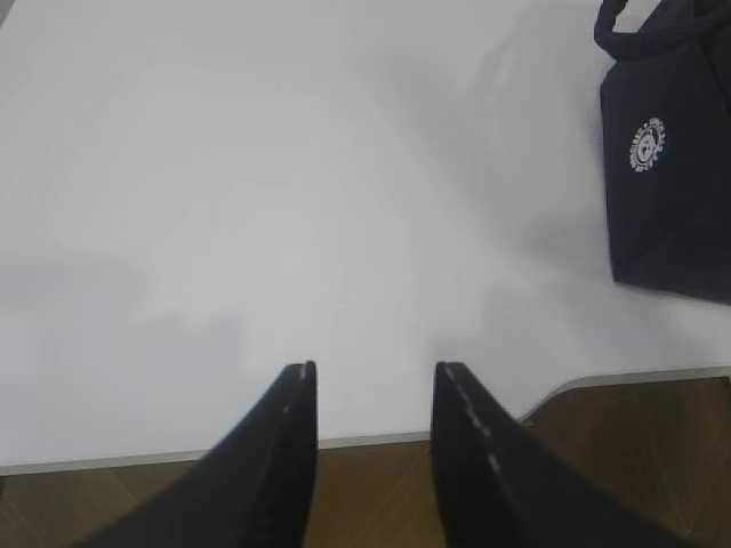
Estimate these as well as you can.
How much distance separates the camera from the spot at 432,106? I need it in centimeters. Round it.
47 cm
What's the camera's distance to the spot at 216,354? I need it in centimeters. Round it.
34 cm
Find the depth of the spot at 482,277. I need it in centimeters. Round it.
37 cm
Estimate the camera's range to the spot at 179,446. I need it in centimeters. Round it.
31 cm
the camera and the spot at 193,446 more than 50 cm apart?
No
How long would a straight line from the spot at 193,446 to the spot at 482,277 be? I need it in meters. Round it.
0.20 m
